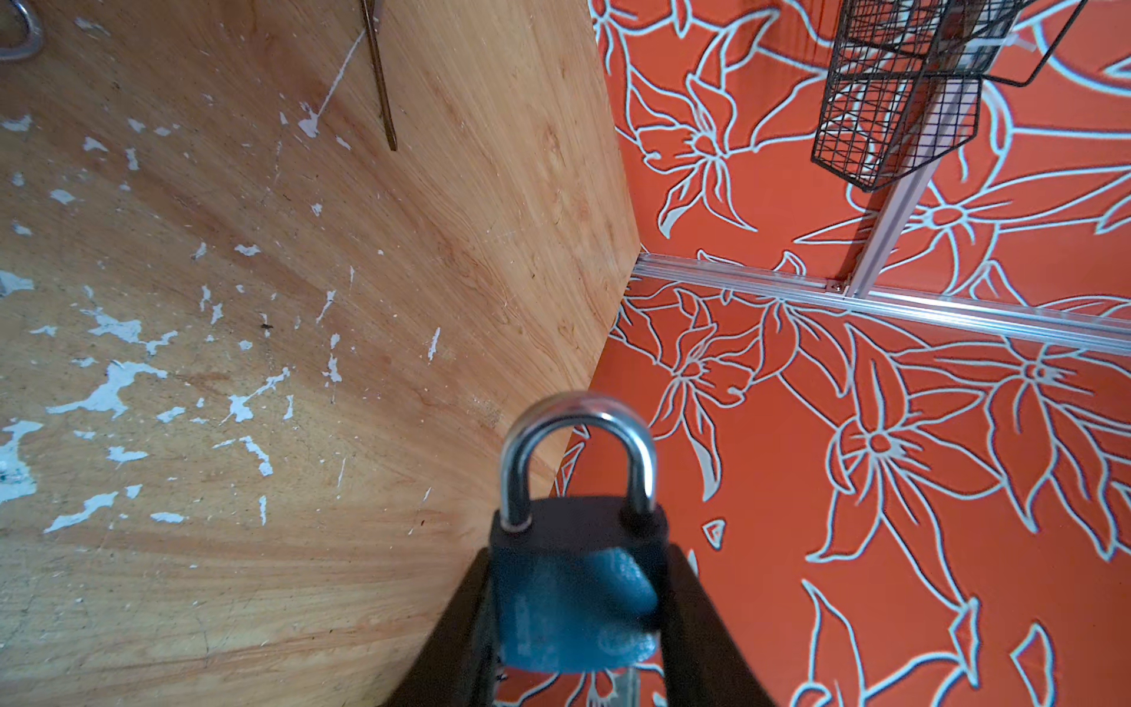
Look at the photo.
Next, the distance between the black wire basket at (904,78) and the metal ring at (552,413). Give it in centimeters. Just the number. 53.8
